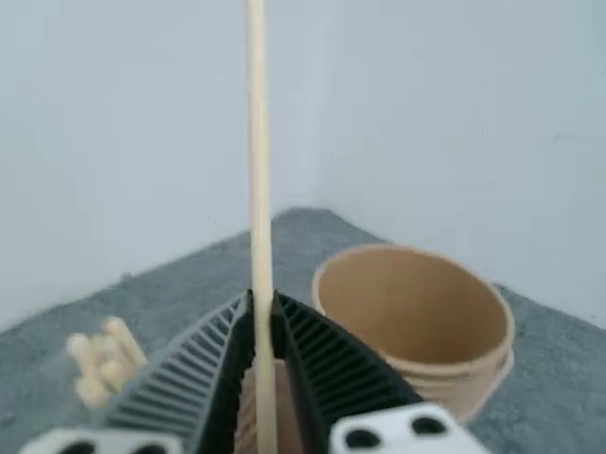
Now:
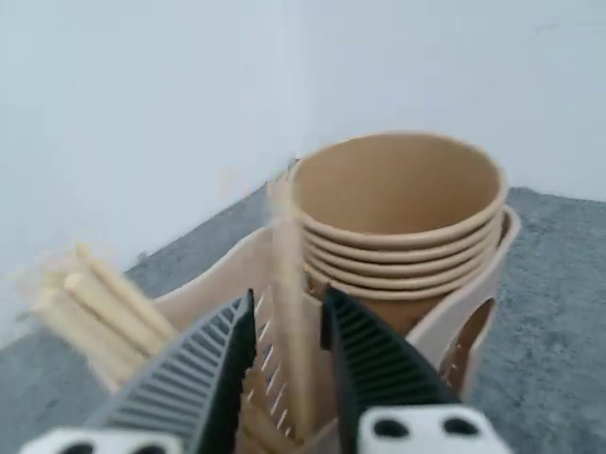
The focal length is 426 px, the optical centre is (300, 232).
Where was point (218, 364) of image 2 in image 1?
on the gripper
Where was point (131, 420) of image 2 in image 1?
on the gripper
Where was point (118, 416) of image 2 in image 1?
on the gripper
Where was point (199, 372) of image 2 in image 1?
on the gripper
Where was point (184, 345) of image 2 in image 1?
on the gripper
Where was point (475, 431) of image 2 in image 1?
on the gripper
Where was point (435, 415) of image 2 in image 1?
on the gripper
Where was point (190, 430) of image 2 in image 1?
on the gripper
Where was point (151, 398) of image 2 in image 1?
on the gripper
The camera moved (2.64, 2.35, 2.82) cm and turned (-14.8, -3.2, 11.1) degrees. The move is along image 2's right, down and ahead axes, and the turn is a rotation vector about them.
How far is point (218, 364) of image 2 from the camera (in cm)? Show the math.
Match in image 1: it moves with the camera, so can't triangulate
Estimated depth ≈ 9.5 cm
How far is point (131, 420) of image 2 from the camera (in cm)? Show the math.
Match in image 1: it moves with the camera, so can't triangulate
Estimated depth ≈ 7.8 cm
